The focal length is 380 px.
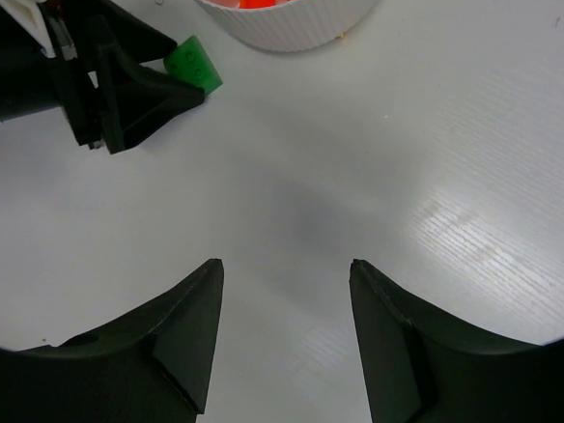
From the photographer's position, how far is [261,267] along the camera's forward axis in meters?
0.313

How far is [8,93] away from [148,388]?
0.214 metres

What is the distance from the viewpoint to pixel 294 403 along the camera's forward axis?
311mm

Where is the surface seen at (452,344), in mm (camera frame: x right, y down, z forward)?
(30, 23, 66)

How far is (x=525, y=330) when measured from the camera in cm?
26.0

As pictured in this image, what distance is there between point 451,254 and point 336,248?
0.084 meters

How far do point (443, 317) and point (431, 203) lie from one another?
0.202m

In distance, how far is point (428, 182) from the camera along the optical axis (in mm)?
274

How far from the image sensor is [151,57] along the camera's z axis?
0.312 metres

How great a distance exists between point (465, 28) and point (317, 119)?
121mm

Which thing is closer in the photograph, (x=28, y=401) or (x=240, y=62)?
(x=28, y=401)

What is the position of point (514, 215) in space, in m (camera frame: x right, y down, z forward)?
(0.162, 0.003, 0.259)

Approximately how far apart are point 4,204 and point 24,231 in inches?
1.44

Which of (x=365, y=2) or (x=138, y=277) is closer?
(x=365, y=2)

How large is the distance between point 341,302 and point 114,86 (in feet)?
0.721

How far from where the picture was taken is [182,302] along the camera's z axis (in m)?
0.099

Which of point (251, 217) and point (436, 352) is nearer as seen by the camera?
point (436, 352)

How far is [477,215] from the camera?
26.6 centimetres

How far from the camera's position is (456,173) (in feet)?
0.880

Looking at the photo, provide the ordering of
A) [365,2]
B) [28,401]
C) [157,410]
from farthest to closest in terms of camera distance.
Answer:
1. [365,2]
2. [157,410]
3. [28,401]

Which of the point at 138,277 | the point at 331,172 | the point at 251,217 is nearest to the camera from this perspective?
the point at 331,172

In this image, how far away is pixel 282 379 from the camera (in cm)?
31.3

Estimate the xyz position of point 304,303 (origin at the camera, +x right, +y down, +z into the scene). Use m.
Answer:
(0.018, 0.074, 0.304)
